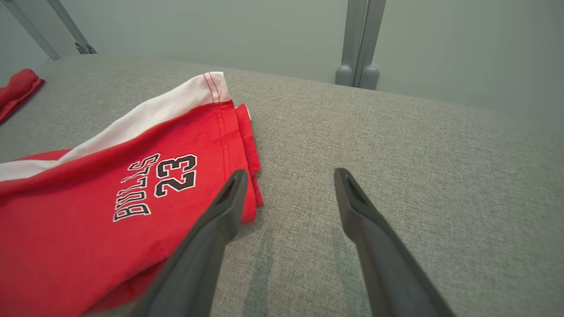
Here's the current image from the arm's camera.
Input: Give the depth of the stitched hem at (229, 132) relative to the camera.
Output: 17.5 centimetres
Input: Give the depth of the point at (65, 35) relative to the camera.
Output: 69.6 centimetres
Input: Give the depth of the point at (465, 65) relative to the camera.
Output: 42.4 centimetres
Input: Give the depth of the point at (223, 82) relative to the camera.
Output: 18.4 centimetres
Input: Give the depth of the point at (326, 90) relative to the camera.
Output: 25.0 centimetres
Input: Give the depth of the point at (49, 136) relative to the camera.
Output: 23.1 centimetres
